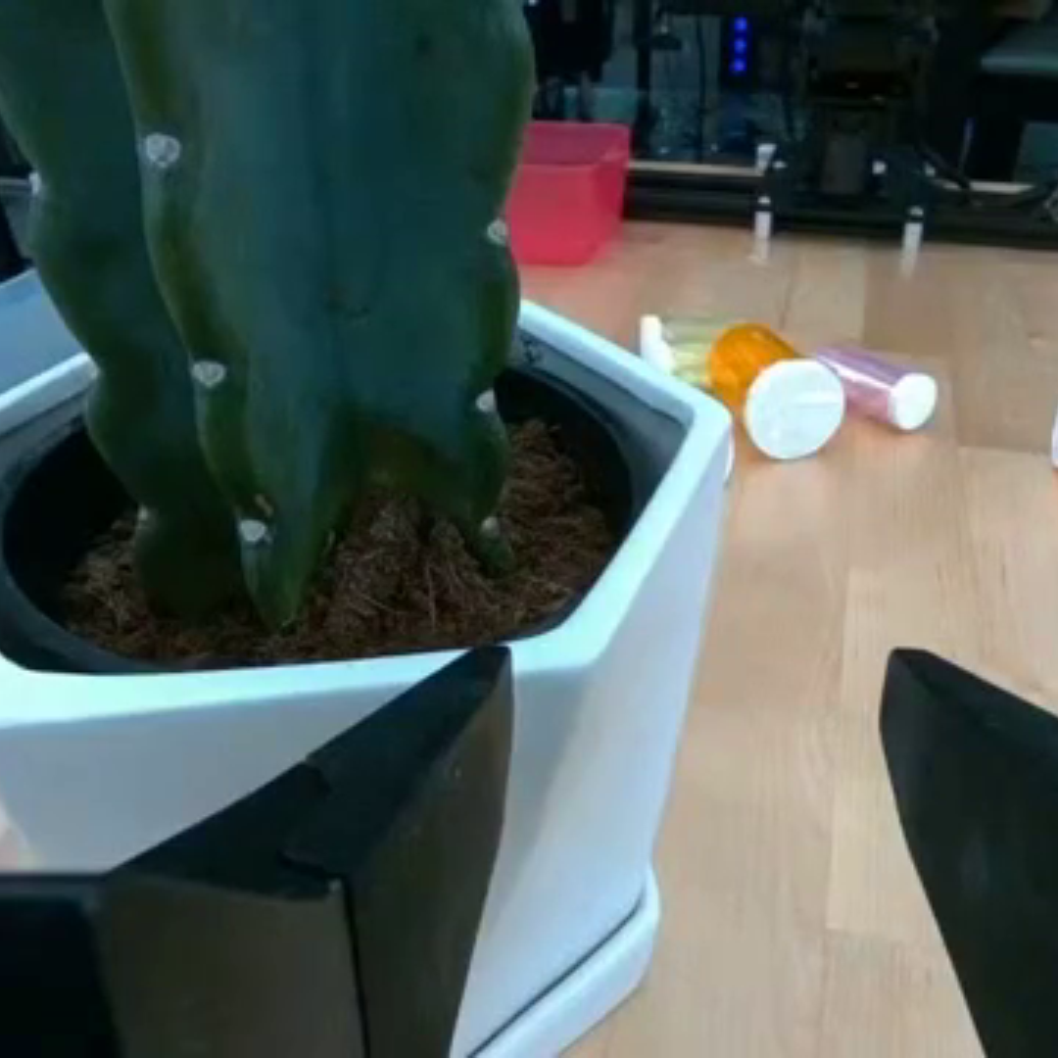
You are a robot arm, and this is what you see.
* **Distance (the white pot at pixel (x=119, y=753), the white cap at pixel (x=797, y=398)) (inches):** 14
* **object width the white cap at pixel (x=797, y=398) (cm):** 5
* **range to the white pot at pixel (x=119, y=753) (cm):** 11
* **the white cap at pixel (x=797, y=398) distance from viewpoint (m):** 0.43
